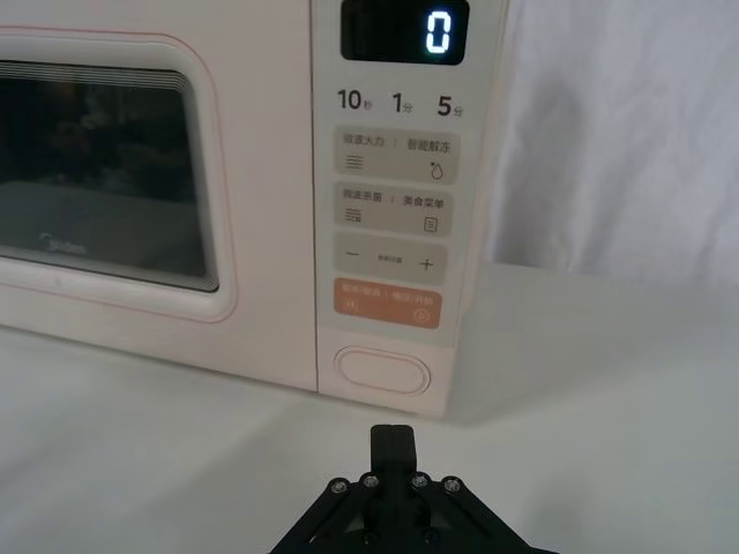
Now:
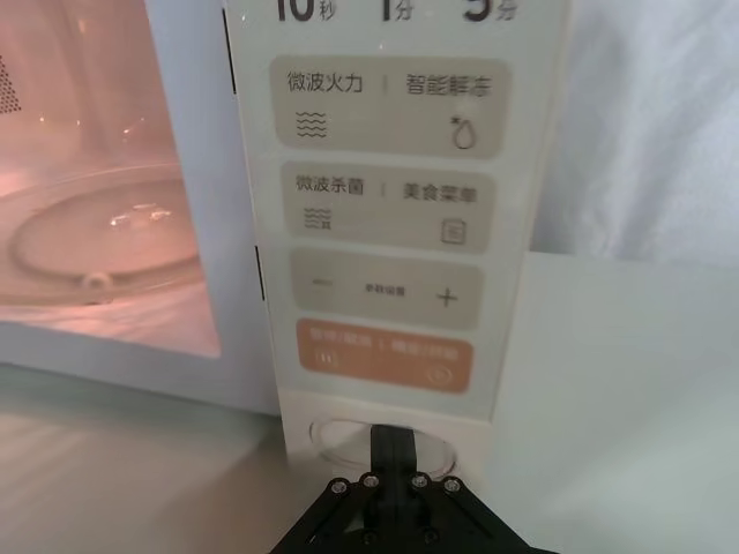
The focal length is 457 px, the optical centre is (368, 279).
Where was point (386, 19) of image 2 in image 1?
[398, 111]
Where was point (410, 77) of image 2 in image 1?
[410, 140]
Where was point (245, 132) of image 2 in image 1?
[316, 164]
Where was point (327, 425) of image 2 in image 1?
[346, 355]
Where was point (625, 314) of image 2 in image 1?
[571, 311]
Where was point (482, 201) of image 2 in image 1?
[446, 207]
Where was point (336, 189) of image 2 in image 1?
[365, 198]
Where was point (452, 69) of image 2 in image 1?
[431, 137]
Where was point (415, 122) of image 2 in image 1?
[411, 163]
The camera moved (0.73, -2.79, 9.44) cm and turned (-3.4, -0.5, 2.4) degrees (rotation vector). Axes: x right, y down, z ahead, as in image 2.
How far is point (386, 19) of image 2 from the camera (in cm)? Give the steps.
Same point in image 1: (398, 111)
Lens distortion: small
Without the rotation = (398, 111) rotated by (3.4, 0.5, -2.4) degrees = (395, 78)
Shift in y = 78 - 19 = 59 px
Pixels from centre = 78 - 279 = -201 px
Depth = (focal length * move down - pixels from centre * move ahead) / shift = (457 * (-2.79) - (-201) * 9.44) / 59 = (-1275.03 - (-1897.44)) / 59 = 622.41 / 59 = 10.5 cm
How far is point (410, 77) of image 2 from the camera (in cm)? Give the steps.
Same point in image 1: (410, 140)
Lens distortion: small
Without the rotation = (410, 140) rotated by (3.4, 0.5, -2.4) degrees = (408, 108)
Shift in y = 108 - 77 = 31 px
Pixels from centre = 108 - 279 = -171 px
Depth = (focal length * move down - pixels from centre * move ahead) / shift = (457 * (-2.79) - (-171) * 9.44) / 31 = (-1275.03 - (-1614.24)) / 31 = 339.21 / 31 = 10.9 cm
